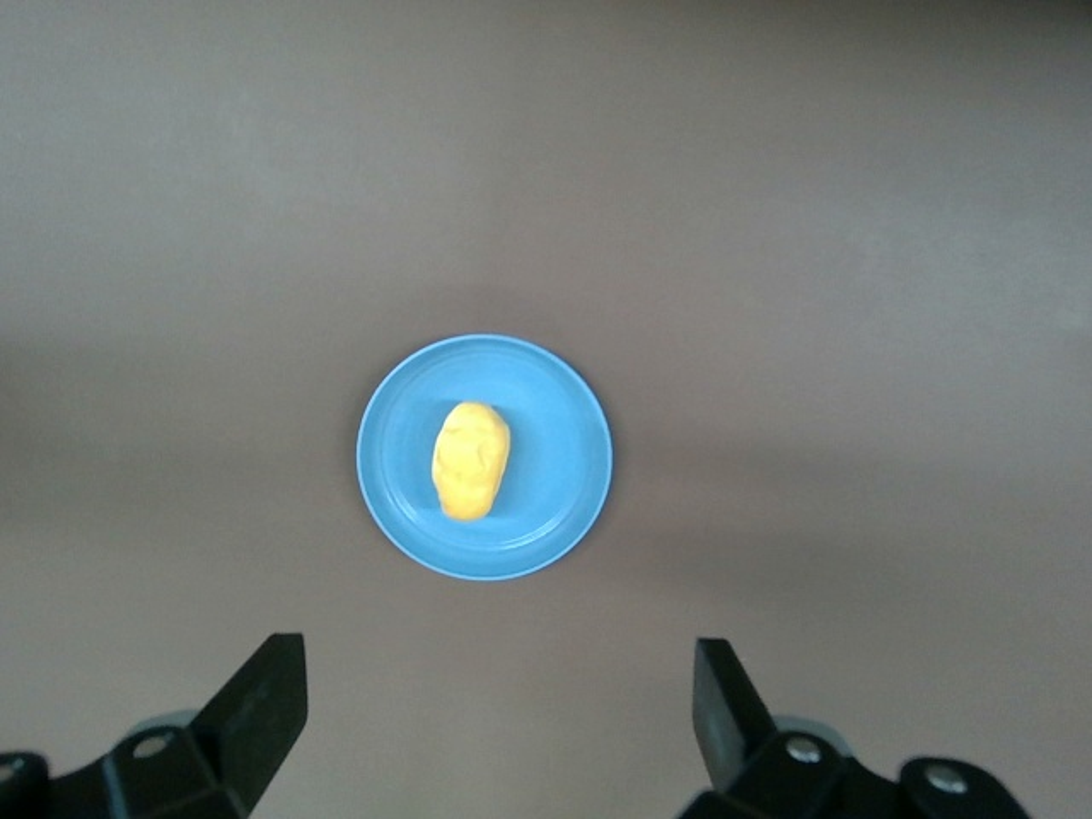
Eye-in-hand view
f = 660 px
distance from camera to the yellow potato @ (471, 442)?
=> 474 millimeters
wondering how long the yellow potato @ (471, 442) is
=> 85 millimeters
To grasp the yellow potato @ (471, 442), what opening width is needed?
=> 53 millimeters
Estimate the camera's range to the light-blue plate @ (555, 485).
=> 533 millimeters
From this photo, how wide is the light-blue plate @ (555, 485)?
=> 198 millimeters
